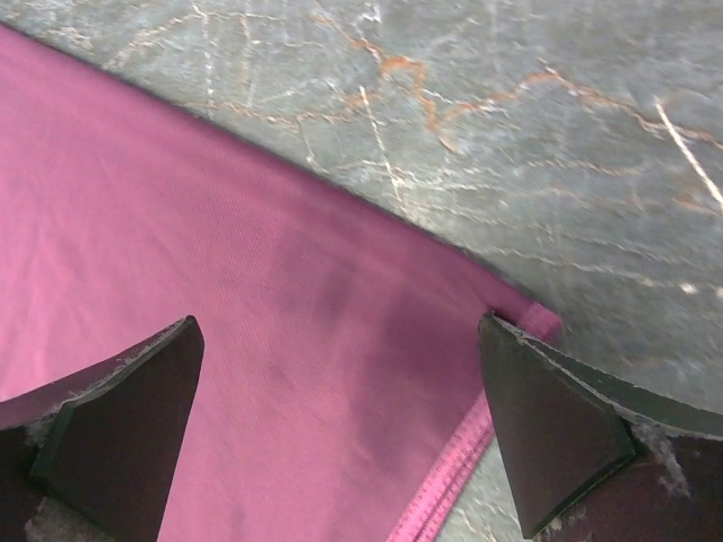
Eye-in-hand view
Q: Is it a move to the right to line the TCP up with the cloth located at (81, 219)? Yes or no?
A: no
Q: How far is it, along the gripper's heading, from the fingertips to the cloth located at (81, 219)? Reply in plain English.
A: In the pointing direction, the distance still to close between the jaws and the cloth located at (81, 219) is 99 millimetres.
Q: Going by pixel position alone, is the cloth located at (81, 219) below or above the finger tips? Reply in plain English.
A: The cloth located at (81, 219) appears above the finger tips in the picture.
